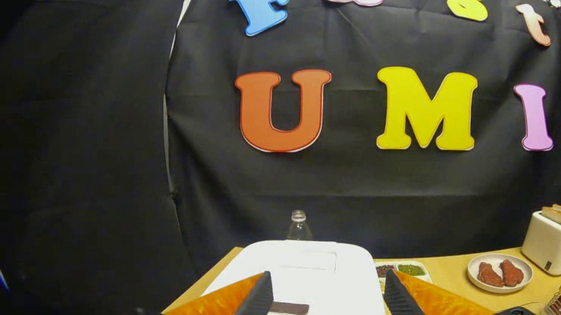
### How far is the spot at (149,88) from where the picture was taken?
Estimated at 69.9 cm.

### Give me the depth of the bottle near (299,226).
It's roughly 46.9 cm from the lens.

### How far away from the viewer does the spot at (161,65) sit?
I'd estimate 72.3 cm.

